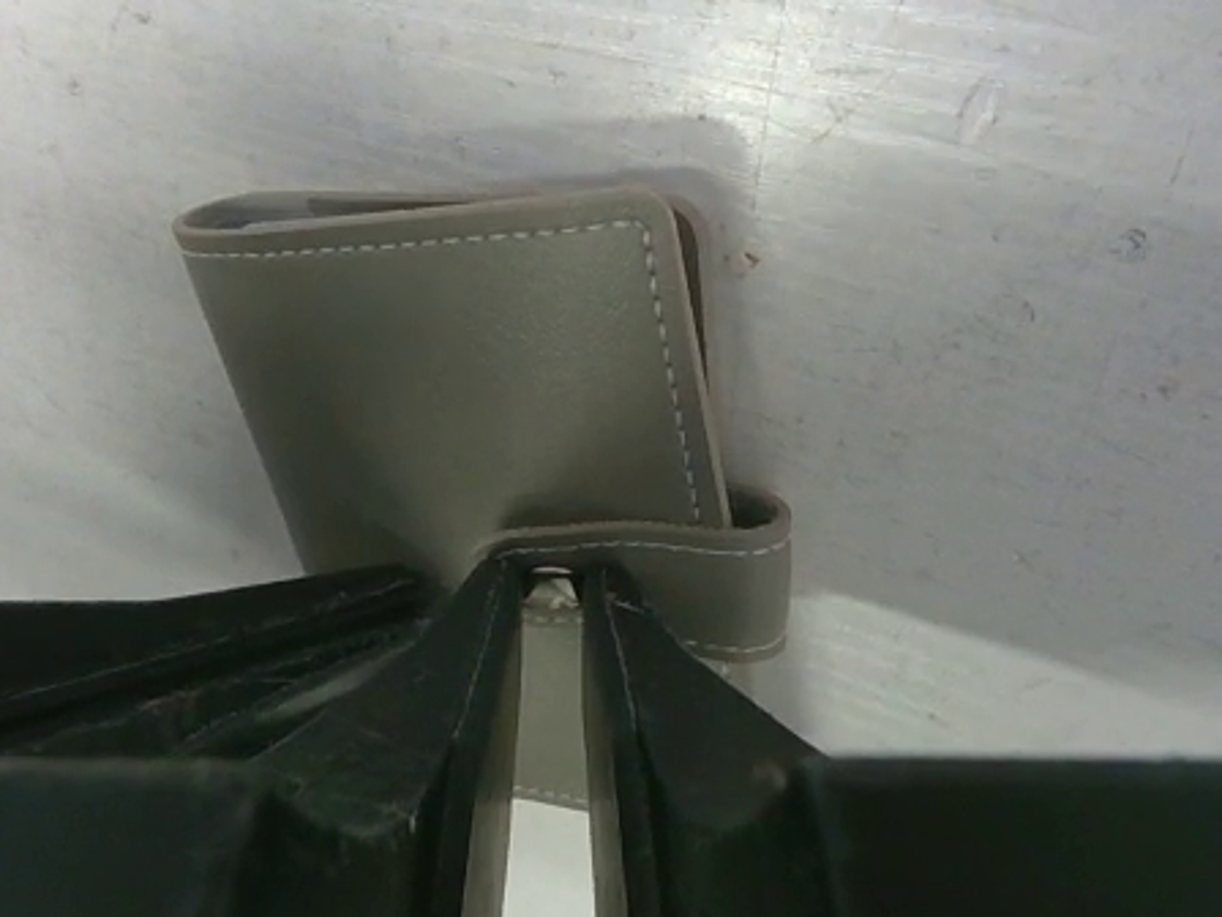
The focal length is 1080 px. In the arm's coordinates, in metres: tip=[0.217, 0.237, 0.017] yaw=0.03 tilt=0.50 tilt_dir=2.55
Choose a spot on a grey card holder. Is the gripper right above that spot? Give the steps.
Grey card holder: pixel (465, 375)
Where the gripper would land: (556, 574)
Gap right in the image ≈ -0.012 m
Gap up in the image ≈ 0.028 m
Image right, in the arm's axes = (cos(yaw), sin(yaw)) = (cos(0.03), sin(0.03)) = (1.000, 0.030)
Image up, in the arm's axes = (-sin(yaw), cos(yaw)) = (-0.030, 1.000)
Move = gap right × image right + gap up × image up = -0.012 × (1.000, 0.030) + 0.028 × (-0.030, 1.000) = (-0.013, 0.028) m
Goal = tip + move = (0.217, 0.237) + (-0.013, 0.028) = (0.204, 0.265) m
Distance to move = √((-0.013)² + 0.028²) = 0.031 m
Lined up (within 0.02 m)? 0.031 ≥ 0.02, so no
